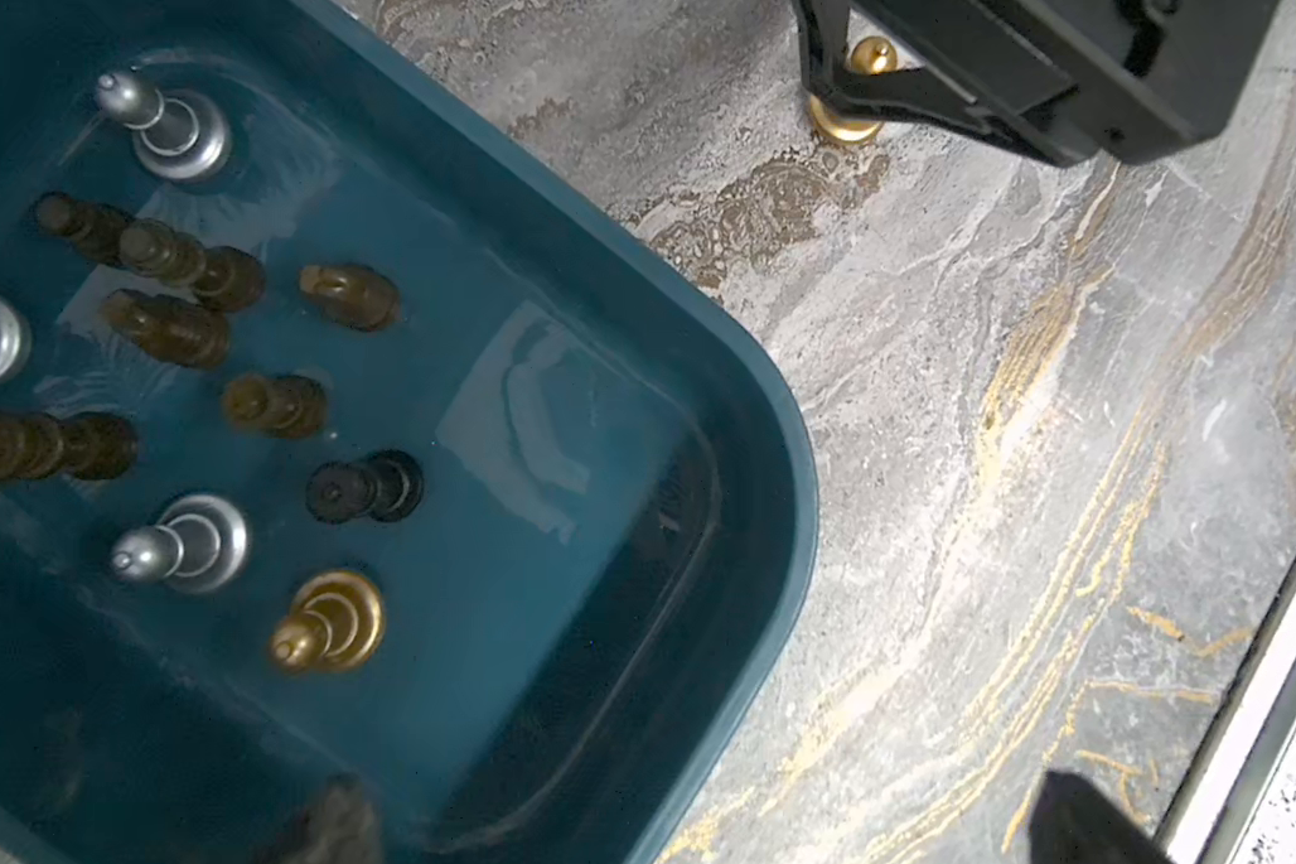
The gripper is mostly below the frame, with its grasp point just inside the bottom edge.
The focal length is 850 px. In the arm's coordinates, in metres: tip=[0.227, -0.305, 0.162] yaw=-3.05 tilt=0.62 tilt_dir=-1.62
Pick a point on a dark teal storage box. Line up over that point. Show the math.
Dark teal storage box: at (591, 574)
Going straight down, the gripper lands at: (663, 623)
Error right in the picture ≈ -0.020 m
Error up in the picture ≈ 0.012 m
Picture right, in the arm's axes = (cos(yaw), sin(yaw)) = (cos(-3.05), sin(-3.05)) = (-0.996, -0.091)
Picture up, in the arm's axes = (-sin(yaw), cos(yaw)) = (0.091, -0.996)
Move = error right × picture right + error up × picture up = -0.020 × (-0.996, -0.091) + 0.012 × (0.091, -0.996) = (0.021, -0.010) m
Target = tip + move = (0.227, -0.305) + (0.021, -0.010) = (0.248, -0.315) m
Length of the move = √(0.021² + (-0.010)²) = 0.023 m
Lined up before moving (within 0.02 m)? 0.023 ≥ 0.02, so no
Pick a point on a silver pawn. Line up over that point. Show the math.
Silver pawn: at (170, 117)
Going straight down, the gripper lands at: (663, 623)
Error right in the picture ≈ -0.132 m
Error up in the picture ≈ 0.127 m
Picture right, in the arm's axes = (cos(yaw), sin(yaw)) = (cos(-3.05), sin(-3.05)) = (-0.996, -0.091)
Picture up, in the arm's axes = (-sin(yaw), cos(yaw)) = (0.091, -0.996)
Move = error right × picture right + error up × picture up = -0.132 × (-0.996, -0.091) + 0.127 × (0.091, -0.996) = (0.143, -0.114) m
Target = tip + move = (0.227, -0.305) + (0.143, -0.114) = (0.370, -0.419) m
Length of the move = √(0.143² + (-0.114)²) = 0.183 m
Lined up before moving (within 0.02 m)? 0.183 ≥ 0.02, so no
